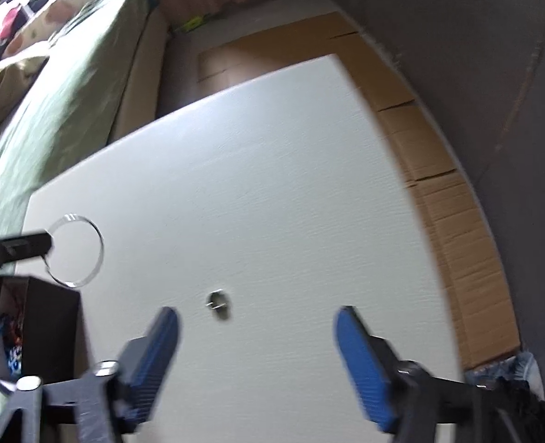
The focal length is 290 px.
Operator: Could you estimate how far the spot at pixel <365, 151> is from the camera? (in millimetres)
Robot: 189 millimeters.
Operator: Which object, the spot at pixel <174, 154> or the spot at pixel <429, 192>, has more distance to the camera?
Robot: The spot at pixel <429, 192>.
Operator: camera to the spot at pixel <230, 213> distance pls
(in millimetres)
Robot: 202 millimeters.
